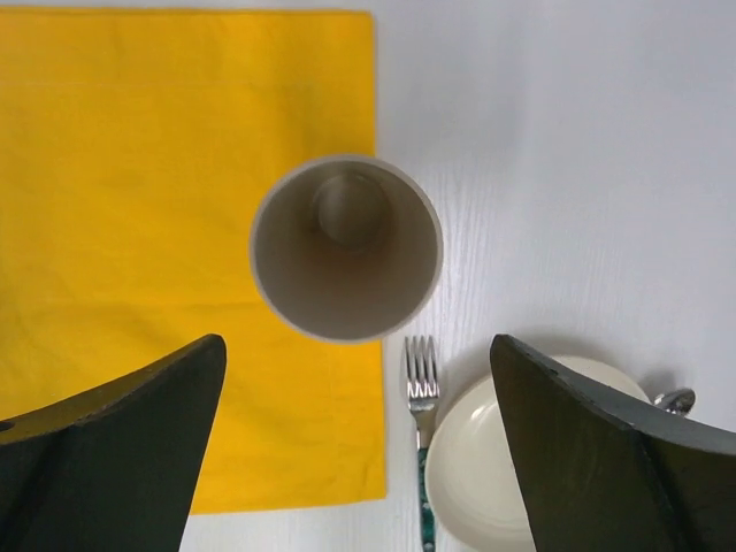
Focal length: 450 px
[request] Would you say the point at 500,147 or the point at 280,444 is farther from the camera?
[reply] the point at 280,444
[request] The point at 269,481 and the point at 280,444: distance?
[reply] 4 cm
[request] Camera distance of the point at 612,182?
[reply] 33 cm
